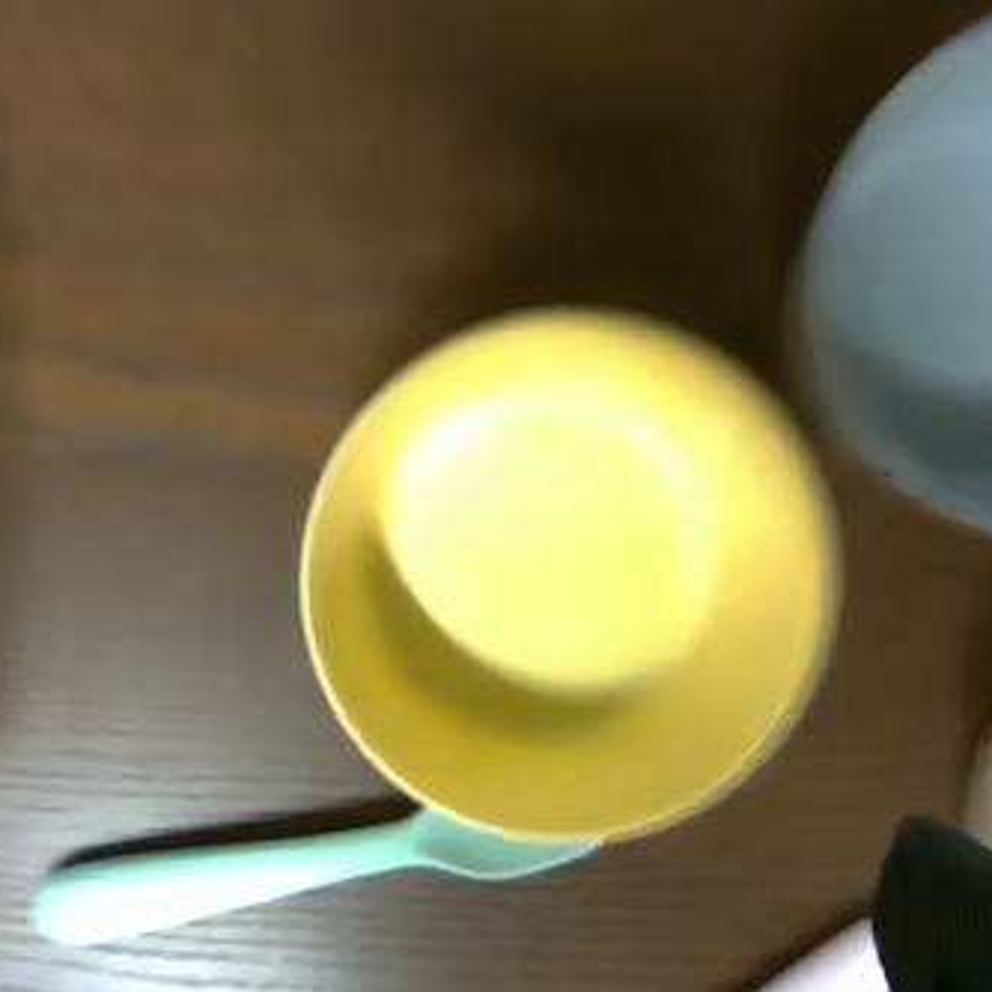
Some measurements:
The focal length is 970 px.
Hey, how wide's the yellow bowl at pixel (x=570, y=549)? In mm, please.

It measures about 117 mm.

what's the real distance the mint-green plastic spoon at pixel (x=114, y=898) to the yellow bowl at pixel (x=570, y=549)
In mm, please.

Roughly 152 mm in a straight line.

